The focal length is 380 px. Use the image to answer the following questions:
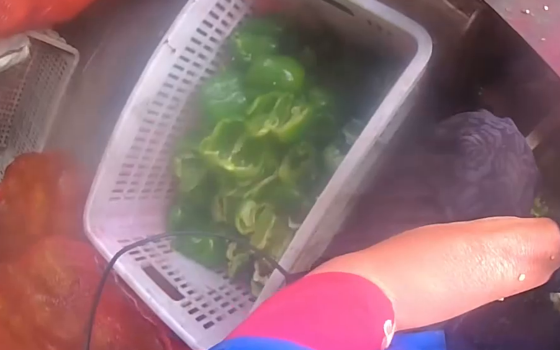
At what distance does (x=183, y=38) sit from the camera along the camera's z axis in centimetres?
54.0

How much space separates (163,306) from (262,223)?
21.1 cm

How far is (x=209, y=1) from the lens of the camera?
535 millimetres

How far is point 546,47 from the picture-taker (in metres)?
0.29

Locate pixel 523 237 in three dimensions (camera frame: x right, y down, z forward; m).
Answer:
(0.155, 0.039, 0.208)

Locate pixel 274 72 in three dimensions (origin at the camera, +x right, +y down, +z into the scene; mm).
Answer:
(-15, -149, 554)

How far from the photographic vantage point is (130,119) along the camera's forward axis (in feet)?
1.84

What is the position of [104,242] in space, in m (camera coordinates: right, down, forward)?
(-0.293, 0.095, 0.569)

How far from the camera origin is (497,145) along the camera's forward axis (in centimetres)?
23.4

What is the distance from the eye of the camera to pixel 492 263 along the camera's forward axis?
0.683 ft

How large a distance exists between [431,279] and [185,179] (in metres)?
0.53

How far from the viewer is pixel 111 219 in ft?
1.98

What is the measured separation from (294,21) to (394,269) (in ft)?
1.76

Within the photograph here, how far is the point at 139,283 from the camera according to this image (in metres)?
0.53

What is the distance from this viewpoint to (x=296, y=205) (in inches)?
23.41
